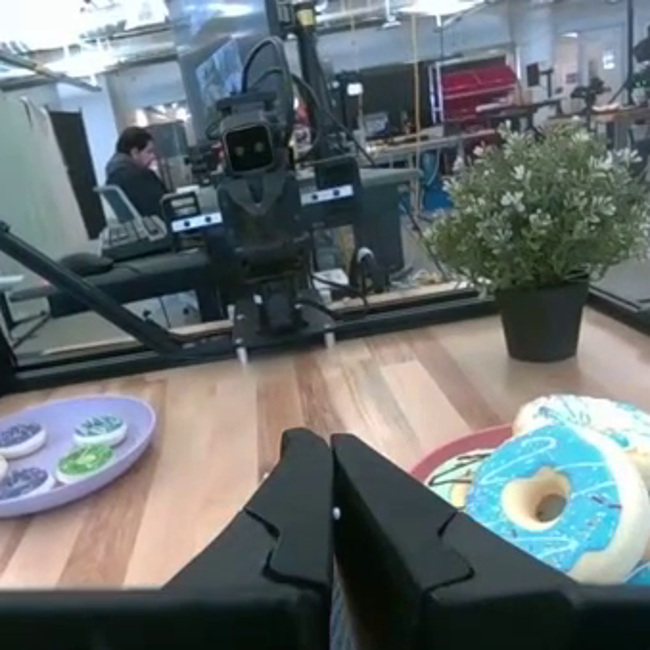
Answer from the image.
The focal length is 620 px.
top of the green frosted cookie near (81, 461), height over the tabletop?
Its top is 0.7 inches up.

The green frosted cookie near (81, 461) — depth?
20.4 inches or so.

